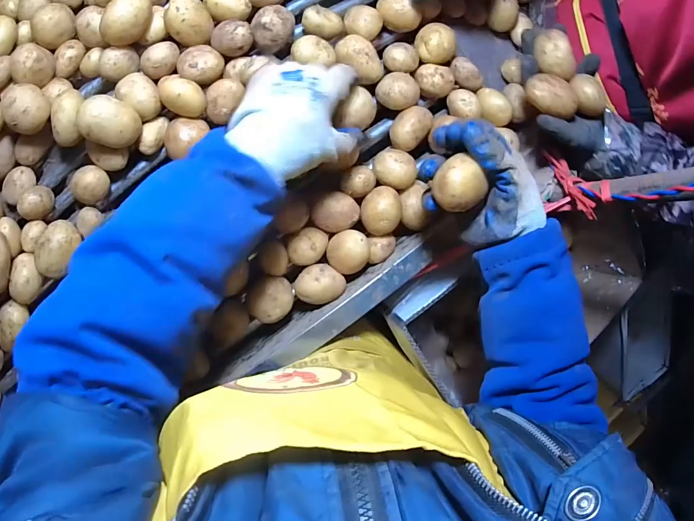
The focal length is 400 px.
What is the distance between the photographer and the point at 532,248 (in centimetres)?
31.7

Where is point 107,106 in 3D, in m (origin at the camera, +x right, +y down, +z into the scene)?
(-0.221, -0.150, 0.309)

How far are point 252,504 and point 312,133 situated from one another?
261 millimetres

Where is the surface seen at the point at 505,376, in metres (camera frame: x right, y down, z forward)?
(0.152, 0.104, 0.342)

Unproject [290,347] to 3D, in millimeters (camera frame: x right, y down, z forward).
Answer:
(-58, 90, 407)

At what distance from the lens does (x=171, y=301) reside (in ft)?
0.764

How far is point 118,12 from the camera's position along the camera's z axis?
0.998 feet

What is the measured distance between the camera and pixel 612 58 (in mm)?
399

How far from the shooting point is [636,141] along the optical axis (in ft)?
1.253

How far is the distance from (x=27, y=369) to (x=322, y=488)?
0.679 ft

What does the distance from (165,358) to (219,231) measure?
9.2 centimetres

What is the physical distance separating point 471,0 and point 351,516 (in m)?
0.585

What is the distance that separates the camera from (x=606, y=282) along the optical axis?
24.32 inches

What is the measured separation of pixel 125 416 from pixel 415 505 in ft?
0.593

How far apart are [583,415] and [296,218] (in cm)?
34.2

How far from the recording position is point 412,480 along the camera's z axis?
151 millimetres

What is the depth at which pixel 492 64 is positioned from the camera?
49.2 centimetres

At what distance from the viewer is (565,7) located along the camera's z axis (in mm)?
428
